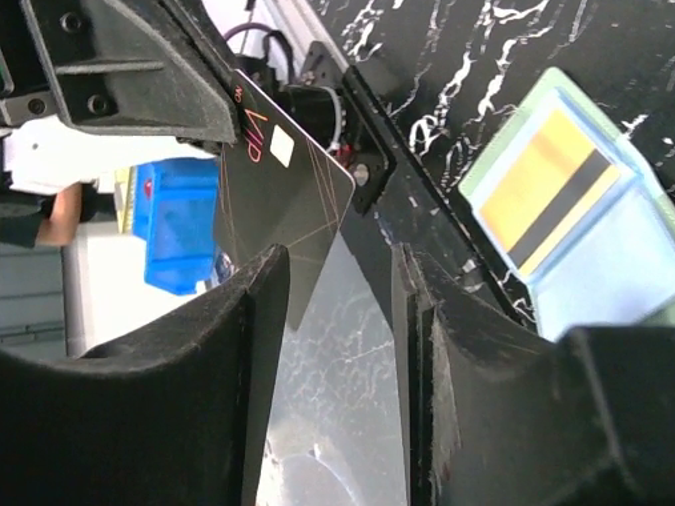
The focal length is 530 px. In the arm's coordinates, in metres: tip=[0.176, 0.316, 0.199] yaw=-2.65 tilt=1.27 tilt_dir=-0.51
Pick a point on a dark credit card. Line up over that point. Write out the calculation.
Dark credit card: pixel (285, 193)
Where the gripper would land: (653, 241)
Error right in the picture ≈ -0.017 m
Error up in the picture ≈ 0.017 m
Picture right, in the arm's axes = (cos(yaw), sin(yaw)) = (cos(-2.65), sin(-2.65)) = (-0.882, -0.472)
Picture up, in the arm's axes = (-sin(yaw), cos(yaw)) = (0.472, -0.882)
Move = error right × picture right + error up × picture up = -0.017 × (-0.882, -0.472) + 0.017 × (0.472, -0.882) = (0.023, -0.007) m
New position = tip + move = (0.176, 0.316) + (0.023, -0.007) = (0.199, 0.309) m
Distance to move = √(0.023² + (-0.007)²) = 0.024 m
Lined up before the move (within 0.02 m)? 0.024 ≥ 0.02, so no
